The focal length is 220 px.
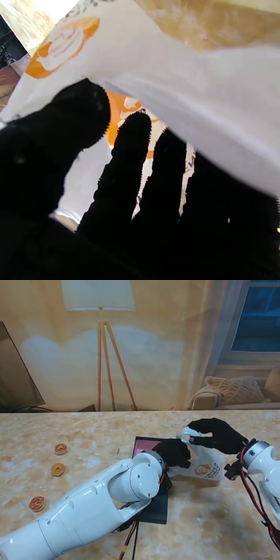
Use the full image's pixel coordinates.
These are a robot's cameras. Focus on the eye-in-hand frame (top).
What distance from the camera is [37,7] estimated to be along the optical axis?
1.330 ft

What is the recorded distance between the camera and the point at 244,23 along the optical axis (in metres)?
0.174

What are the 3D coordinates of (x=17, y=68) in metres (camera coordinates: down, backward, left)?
(-0.301, -0.925, 0.521)

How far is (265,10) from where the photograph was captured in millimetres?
156

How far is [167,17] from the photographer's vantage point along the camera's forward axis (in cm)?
22.0

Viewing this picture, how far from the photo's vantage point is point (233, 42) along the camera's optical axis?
0.630 feet

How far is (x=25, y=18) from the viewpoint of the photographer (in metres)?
0.487

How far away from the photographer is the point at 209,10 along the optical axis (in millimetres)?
185

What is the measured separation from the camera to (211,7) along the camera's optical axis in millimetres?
183

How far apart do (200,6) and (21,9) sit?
1.468 ft

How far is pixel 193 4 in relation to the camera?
0.192m

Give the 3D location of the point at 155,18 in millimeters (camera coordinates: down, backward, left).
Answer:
(-127, -231, -16)

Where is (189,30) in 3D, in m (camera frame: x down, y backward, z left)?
(-0.105, -0.213, -0.048)

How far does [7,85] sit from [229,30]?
946 mm
